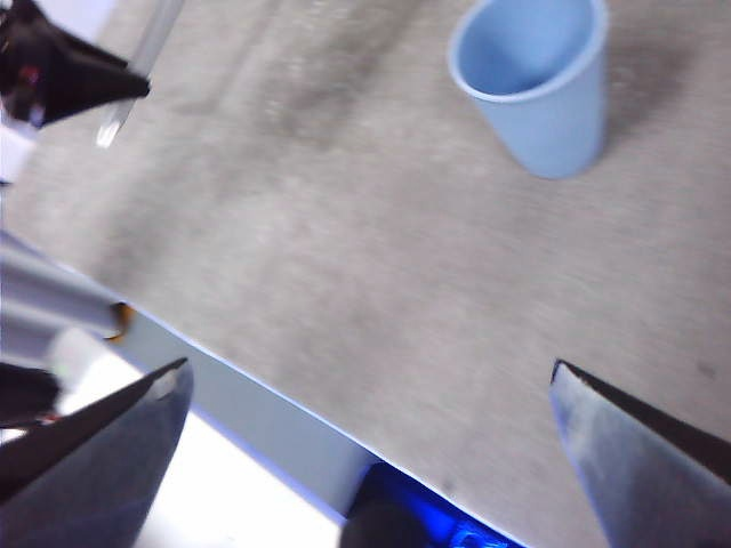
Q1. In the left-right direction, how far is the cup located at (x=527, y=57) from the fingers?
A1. 3.8 in to the right

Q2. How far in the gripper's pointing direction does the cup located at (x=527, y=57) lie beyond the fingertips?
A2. Roughly 9.4 in

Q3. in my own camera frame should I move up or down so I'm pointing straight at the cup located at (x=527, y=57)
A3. Up

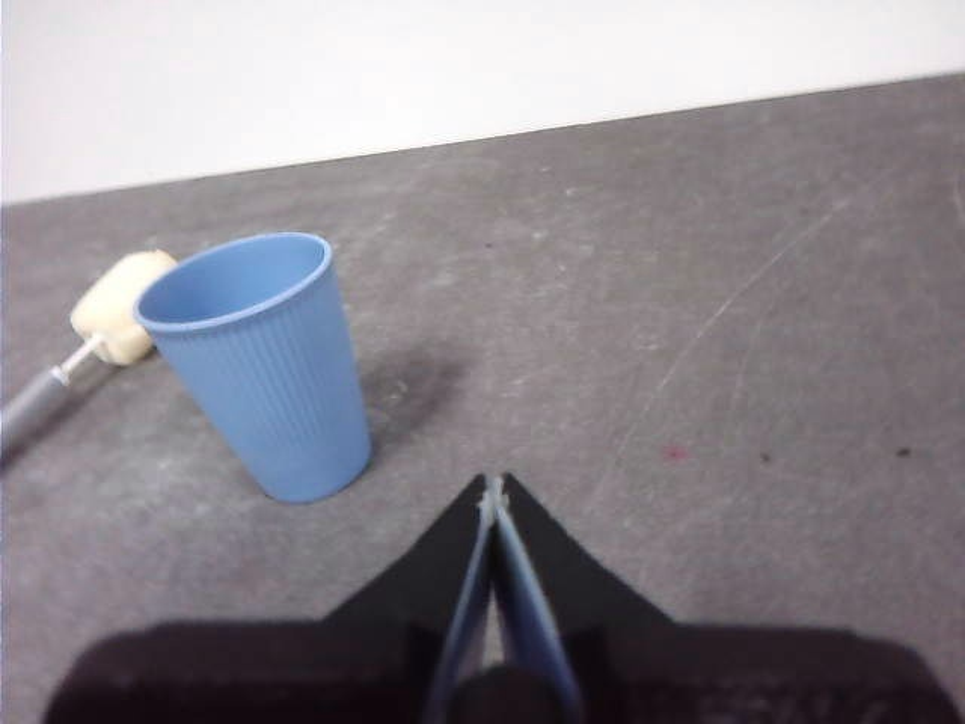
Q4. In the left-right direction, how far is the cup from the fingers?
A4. 3.6 in to the left

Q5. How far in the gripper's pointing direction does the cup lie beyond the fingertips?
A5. Roughly 5.0 in

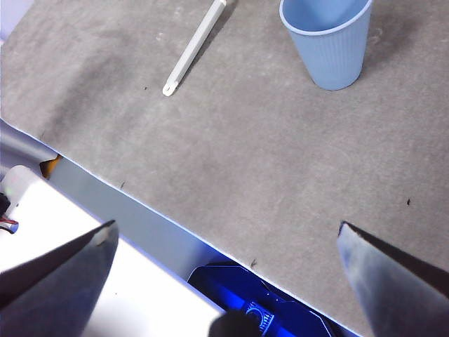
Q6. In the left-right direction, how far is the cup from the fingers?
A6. 4.0 in to the right

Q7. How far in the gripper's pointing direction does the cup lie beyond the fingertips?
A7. Roughly 7.9 in

